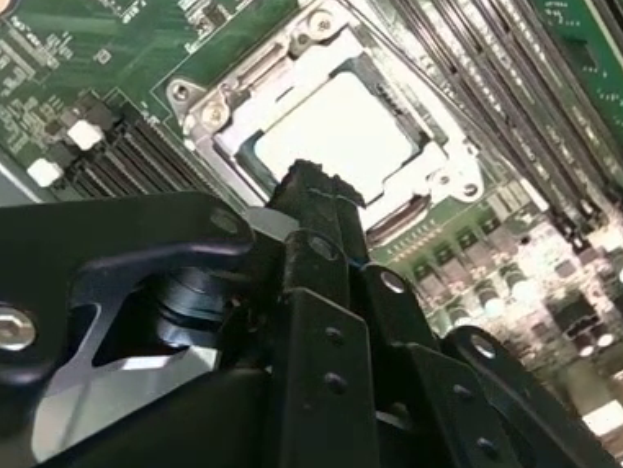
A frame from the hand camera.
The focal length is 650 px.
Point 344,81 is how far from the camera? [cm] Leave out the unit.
21.1

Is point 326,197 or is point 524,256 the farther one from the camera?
point 524,256

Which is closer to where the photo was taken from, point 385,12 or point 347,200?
point 347,200

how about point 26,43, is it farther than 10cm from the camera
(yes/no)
Yes.

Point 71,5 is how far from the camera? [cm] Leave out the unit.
20.4

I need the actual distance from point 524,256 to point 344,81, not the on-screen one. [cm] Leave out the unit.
10.1

